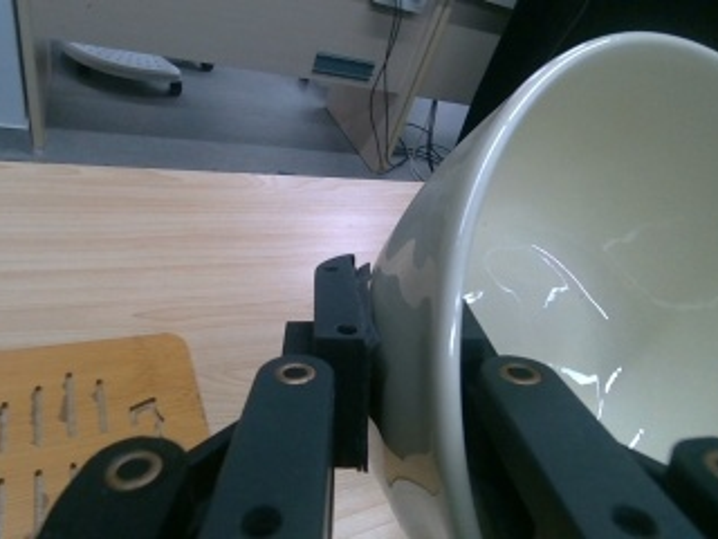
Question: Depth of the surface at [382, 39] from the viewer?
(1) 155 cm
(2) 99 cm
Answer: (1) 155 cm

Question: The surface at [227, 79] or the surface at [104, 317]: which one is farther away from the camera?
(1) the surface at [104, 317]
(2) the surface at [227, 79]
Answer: (2) the surface at [227, 79]

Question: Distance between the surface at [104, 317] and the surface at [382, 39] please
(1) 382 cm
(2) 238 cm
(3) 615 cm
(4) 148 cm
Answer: (4) 148 cm

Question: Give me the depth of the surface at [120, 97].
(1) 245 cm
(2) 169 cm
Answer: (2) 169 cm

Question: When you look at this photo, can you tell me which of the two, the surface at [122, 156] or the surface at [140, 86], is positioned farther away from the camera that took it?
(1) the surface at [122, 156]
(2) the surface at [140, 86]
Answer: (2) the surface at [140, 86]

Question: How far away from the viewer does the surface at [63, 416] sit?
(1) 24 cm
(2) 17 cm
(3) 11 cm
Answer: (1) 24 cm

